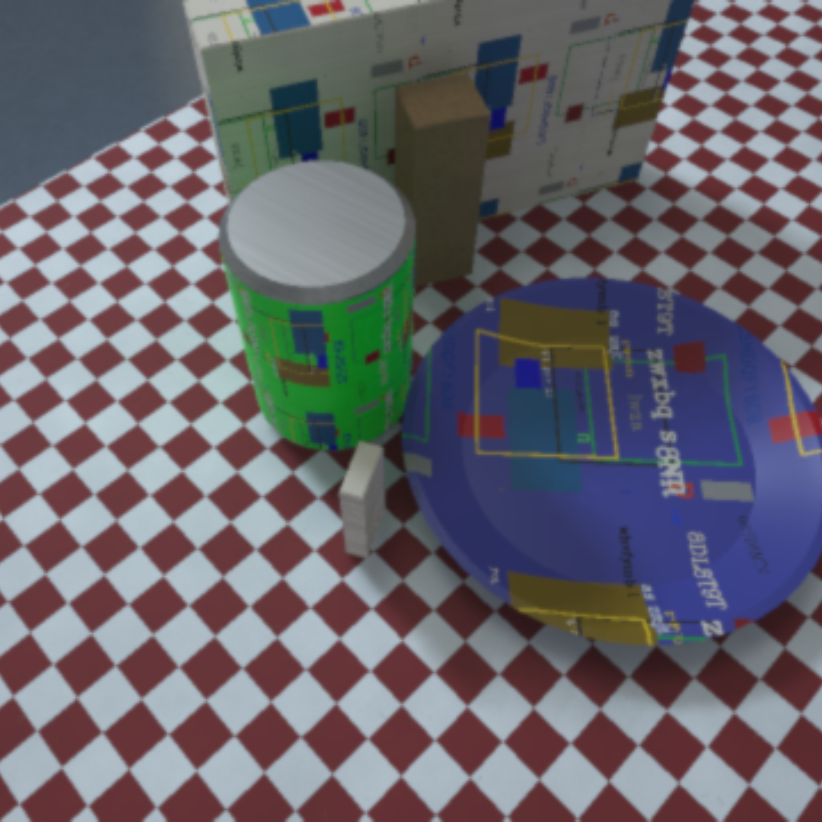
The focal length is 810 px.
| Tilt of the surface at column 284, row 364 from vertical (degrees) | 0 |
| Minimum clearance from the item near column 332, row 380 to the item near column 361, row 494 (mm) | 27 |
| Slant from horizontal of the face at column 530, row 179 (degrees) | 90 |
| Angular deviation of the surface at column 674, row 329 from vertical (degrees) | 60 |
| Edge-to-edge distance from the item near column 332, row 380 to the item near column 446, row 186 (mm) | 37 |
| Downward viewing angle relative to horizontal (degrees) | 57 |
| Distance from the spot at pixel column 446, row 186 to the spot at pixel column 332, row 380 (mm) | 116 |
